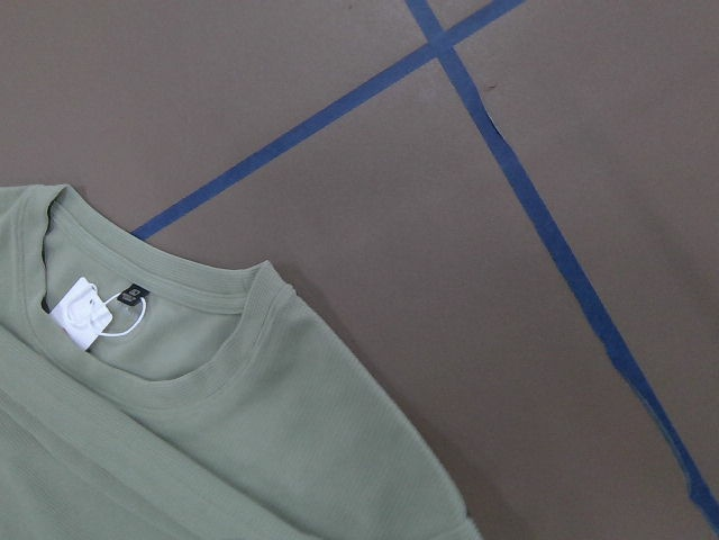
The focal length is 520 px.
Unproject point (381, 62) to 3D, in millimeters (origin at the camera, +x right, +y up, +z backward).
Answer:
(12, 119, -300)

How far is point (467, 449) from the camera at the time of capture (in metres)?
0.264

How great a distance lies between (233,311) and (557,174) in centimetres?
19.6

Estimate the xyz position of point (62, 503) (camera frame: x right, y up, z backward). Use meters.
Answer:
(-0.190, -0.150, -0.330)

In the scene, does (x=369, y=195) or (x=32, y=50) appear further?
(x=32, y=50)

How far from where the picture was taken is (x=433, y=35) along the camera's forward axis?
0.293 m

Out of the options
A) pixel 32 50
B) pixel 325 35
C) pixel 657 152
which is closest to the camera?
pixel 657 152

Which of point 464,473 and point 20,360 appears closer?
point 464,473

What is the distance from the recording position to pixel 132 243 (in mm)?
333

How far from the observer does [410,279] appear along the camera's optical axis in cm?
28.2

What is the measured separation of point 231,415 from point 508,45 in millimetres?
257

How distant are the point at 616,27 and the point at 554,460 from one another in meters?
0.220

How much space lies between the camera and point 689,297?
243mm

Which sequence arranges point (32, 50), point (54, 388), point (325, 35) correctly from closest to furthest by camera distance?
point (325, 35), point (54, 388), point (32, 50)

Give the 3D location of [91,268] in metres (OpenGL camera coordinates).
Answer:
(-0.176, 0.000, -0.339)

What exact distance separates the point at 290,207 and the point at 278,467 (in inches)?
5.82

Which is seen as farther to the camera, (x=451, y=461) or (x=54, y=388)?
(x=54, y=388)

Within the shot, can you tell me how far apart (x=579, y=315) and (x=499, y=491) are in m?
0.096

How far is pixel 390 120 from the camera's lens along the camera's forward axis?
295mm

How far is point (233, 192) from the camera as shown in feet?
1.044

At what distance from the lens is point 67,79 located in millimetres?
365

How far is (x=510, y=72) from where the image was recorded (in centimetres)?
27.8

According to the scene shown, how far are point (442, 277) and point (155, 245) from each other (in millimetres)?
183
